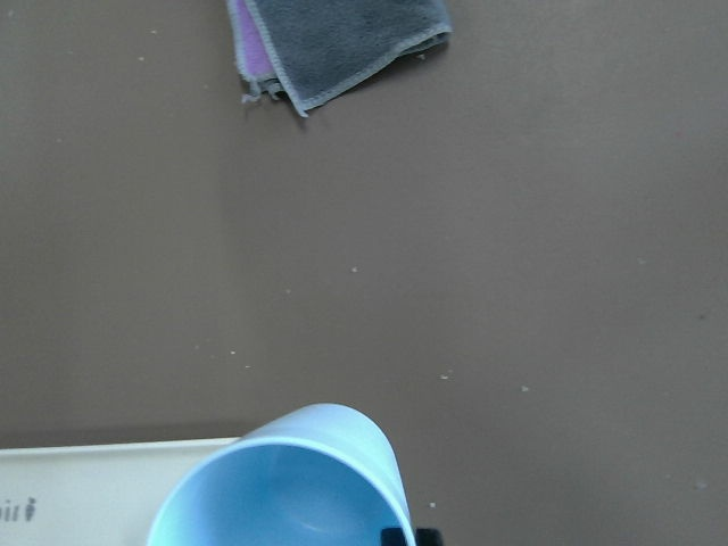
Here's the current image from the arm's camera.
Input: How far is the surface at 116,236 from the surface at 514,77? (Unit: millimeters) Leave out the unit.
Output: 274
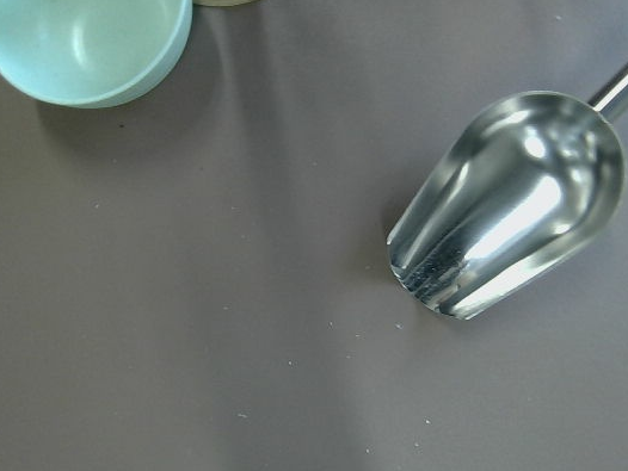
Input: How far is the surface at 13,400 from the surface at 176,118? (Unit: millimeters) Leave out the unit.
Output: 225
